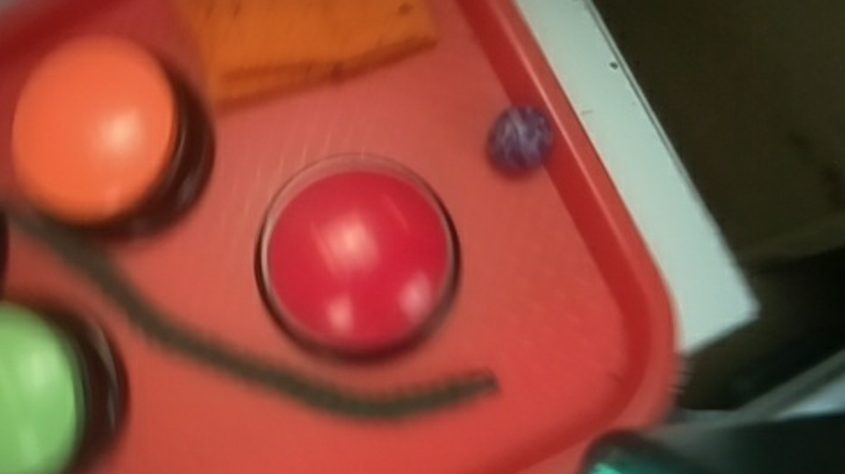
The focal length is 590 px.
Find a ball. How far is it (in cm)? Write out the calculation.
Location: (521, 142)
Opposite edges: (487, 141), (552, 141)
Span in the image = 552 − 487 = 65 px
Real span ≈ 2.6 cm
Distance from the camera = focal length × real span / span in the image = 590 × 2.6 / 65 = 23.6 cm
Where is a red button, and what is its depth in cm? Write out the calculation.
Location: (355, 256)
Opposite edges: (260, 259), (457, 259)
Span in the image = 457 − 260 = 197 px
Real span ≈ 8.1 cm
Distance from the camera = focal length × real span / span in the image = 590 × 8.1 / 197 = 24.3 cm
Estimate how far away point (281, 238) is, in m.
0.240
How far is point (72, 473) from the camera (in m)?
0.251
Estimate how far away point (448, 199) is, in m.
0.266
